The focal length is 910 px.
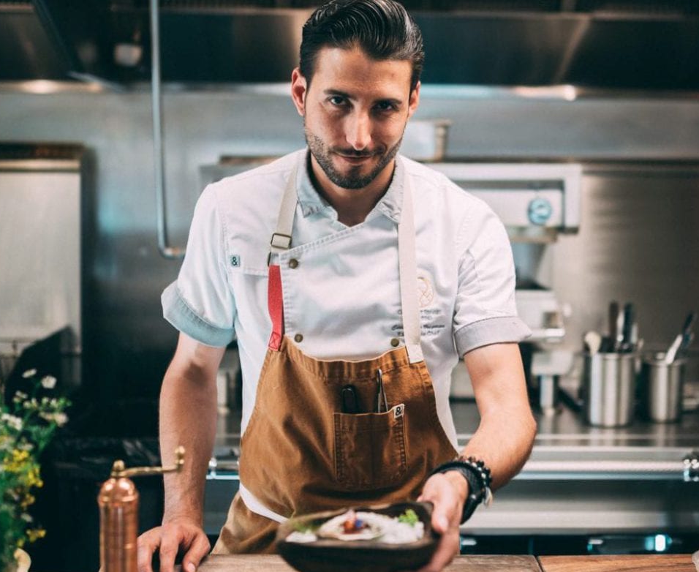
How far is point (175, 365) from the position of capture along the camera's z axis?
6.66 ft

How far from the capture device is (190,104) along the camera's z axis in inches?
143

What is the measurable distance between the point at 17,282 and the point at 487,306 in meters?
2.28

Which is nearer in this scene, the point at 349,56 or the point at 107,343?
the point at 349,56

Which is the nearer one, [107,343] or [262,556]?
[262,556]

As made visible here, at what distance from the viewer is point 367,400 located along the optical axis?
1.89 metres

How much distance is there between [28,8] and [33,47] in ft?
0.49

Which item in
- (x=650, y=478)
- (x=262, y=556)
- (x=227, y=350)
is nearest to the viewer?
(x=262, y=556)

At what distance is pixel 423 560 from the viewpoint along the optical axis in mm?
1266

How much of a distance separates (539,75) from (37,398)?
221 centimetres

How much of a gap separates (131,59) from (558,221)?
5.53 feet

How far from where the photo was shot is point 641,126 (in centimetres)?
366

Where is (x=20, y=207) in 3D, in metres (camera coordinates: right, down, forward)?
(-1.28, -0.31, 3.54)

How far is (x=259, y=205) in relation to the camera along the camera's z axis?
6.66ft

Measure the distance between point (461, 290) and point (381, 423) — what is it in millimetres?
344

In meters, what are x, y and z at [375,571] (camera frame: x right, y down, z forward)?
(0.04, 0.39, 1.25)

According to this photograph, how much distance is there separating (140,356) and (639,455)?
1.96 metres

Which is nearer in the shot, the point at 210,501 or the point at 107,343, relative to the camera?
the point at 210,501

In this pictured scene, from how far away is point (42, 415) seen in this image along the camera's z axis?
136 cm

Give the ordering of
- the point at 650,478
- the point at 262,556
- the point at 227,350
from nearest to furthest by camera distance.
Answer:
the point at 262,556 → the point at 650,478 → the point at 227,350

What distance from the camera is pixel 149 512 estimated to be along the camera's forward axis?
115 inches

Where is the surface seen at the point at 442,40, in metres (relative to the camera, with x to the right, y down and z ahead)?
(0.35, -0.92, 3.43)

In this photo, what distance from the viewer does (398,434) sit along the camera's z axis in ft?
6.23
